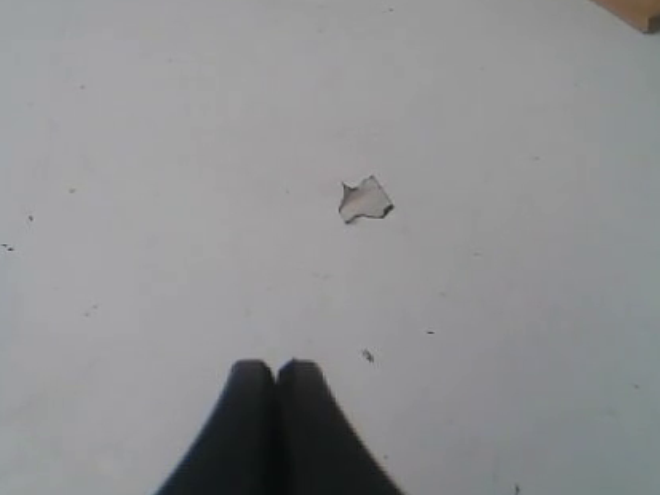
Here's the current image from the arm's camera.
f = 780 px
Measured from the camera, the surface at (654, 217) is 299mm away.
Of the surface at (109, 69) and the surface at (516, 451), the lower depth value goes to the surface at (516, 451).
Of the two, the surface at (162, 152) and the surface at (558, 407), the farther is the surface at (162, 152).
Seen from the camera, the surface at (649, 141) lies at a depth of 323mm.
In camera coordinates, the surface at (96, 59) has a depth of 369mm.
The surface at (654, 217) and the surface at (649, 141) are 41mm apart.
